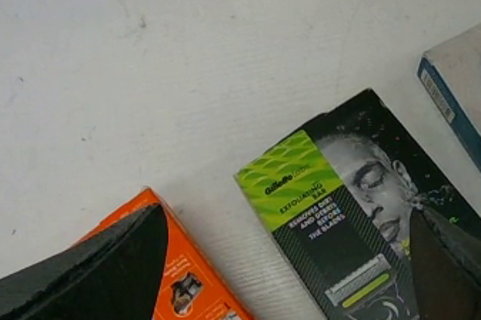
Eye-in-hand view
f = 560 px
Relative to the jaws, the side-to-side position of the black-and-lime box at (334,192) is 1.8 cm right.
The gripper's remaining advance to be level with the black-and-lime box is 9.8 cm.
